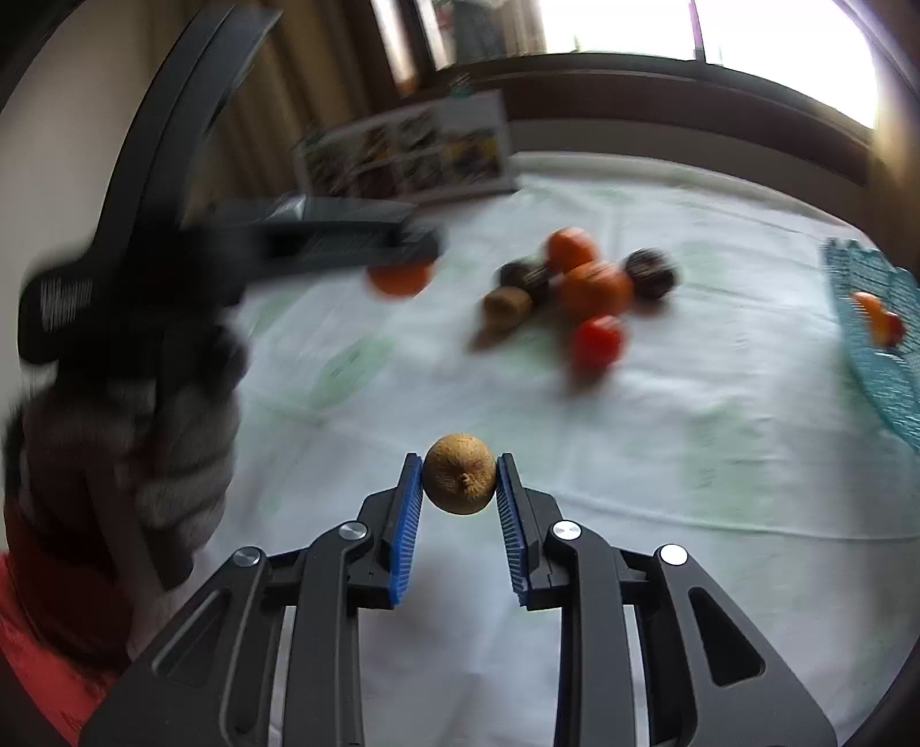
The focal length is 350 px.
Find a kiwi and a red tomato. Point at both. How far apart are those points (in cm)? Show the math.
Kiwi: at (458, 470), depth: about 10.4 cm
Red tomato: at (598, 341), depth: about 17.1 cm
Difference across the image: about 8.7 cm
Depth difference = 17.1 - 10.4 = 6.7 cm
Straight-line distance = sqrt(difference across the image^2 + depth difference^2) = sqrt(8.7^2 + 6.7^2) = 11.0 cm
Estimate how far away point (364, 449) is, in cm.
17.6
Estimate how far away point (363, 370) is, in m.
0.217
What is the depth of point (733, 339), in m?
0.170
